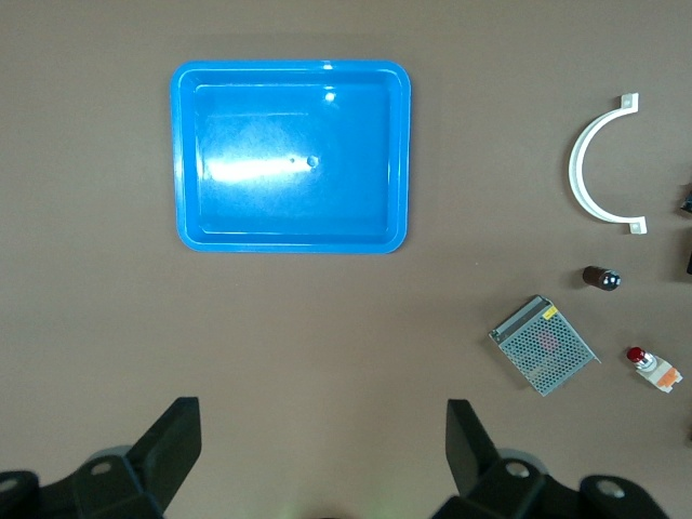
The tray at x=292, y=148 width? 0.331m
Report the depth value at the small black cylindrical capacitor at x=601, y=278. 0.589m
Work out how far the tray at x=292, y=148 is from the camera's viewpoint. 0.614m
